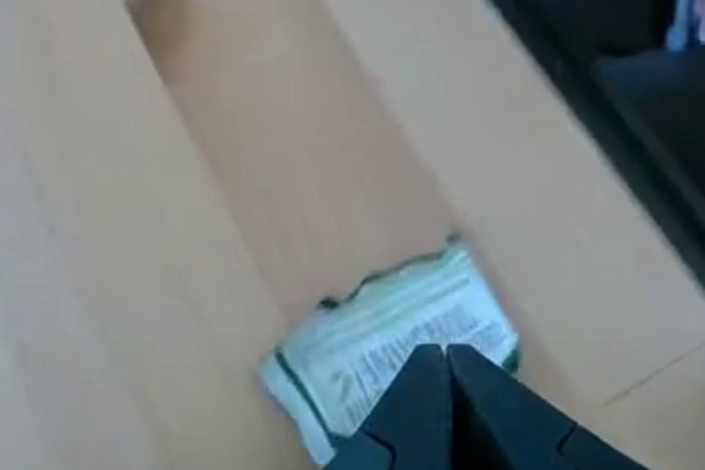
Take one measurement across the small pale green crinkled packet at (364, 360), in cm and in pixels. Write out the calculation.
Actual size ~ 4.6 cm
Edge pixels: (281, 402), (494, 297)
Size in pixels = sqrt((494 - 281)**2 + (402 - 297)**2) = 237 px
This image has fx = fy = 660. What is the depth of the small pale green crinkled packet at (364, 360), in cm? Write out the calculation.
Distance from the camera = focal length * actual size / size in pixels = 660 * 4.6 / 237 = 12.8 cm
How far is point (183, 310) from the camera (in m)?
0.128
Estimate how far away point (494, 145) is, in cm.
15.8
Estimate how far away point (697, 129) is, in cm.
47.1
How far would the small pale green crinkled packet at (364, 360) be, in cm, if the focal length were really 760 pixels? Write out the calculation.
Distance from the camera = focal length * actual size / size in pixels = 760 * 4.6 / 237 = 14.8 cm
